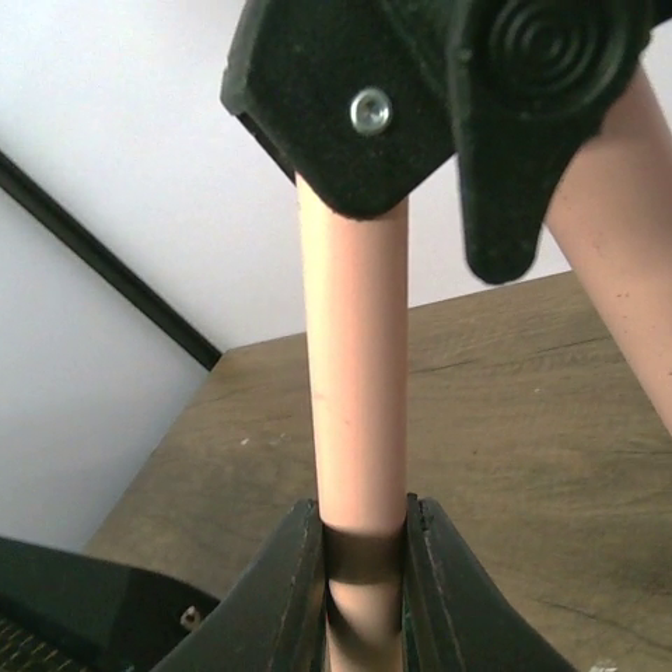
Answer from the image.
For pointing straight at the silver screw at 373,105, is the needed shift up or down in the camera frame?

Up.

